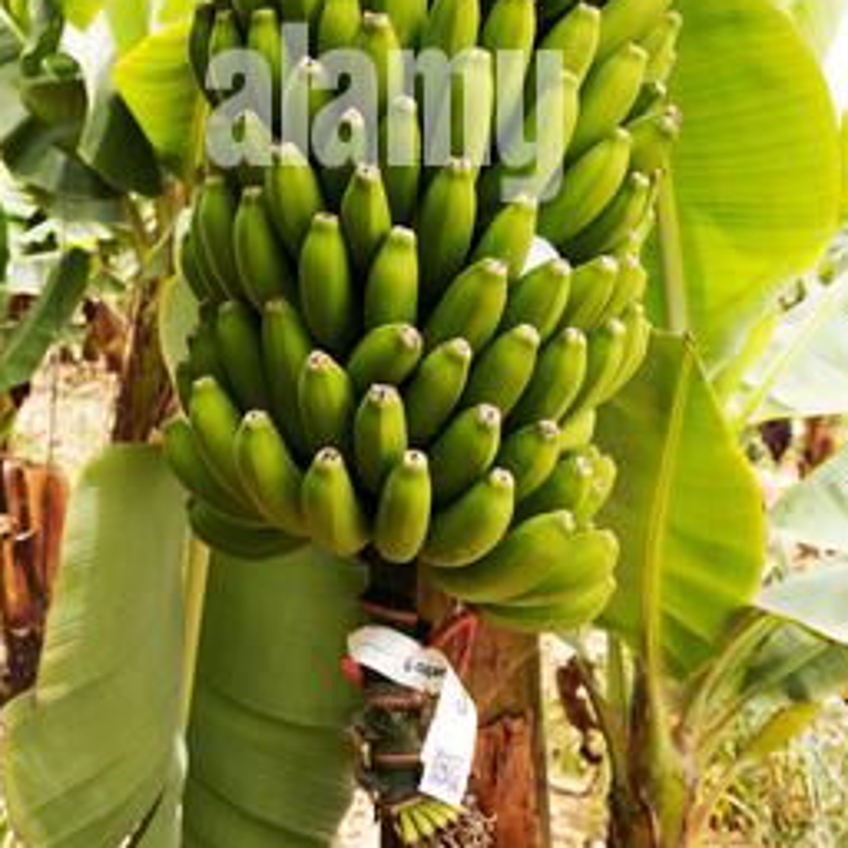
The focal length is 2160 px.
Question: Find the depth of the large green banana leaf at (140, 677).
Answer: I'd estimate 2.26 metres.

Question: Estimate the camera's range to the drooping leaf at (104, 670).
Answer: Around 2.22 metres.

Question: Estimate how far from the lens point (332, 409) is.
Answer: Looks like 1.81 metres.

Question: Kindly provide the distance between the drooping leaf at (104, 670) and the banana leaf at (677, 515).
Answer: Roughly 0.65 metres in a straight line.

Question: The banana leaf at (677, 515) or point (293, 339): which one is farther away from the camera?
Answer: The banana leaf at (677, 515) lies farther out.

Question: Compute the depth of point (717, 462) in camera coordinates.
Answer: I'd say 2.34 metres.

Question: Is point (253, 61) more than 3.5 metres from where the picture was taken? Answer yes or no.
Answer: no

